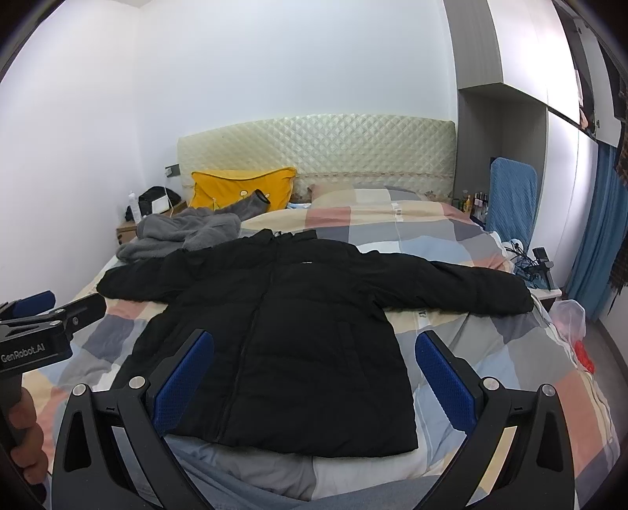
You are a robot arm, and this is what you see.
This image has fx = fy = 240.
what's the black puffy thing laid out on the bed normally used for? It's a jacket, worn to keep warm in cold weather.
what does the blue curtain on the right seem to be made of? It looks like it's made of fabric.
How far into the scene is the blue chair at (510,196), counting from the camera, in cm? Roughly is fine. 86
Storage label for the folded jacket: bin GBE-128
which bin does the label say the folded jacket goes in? Bin GBE-128
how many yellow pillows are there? Just one
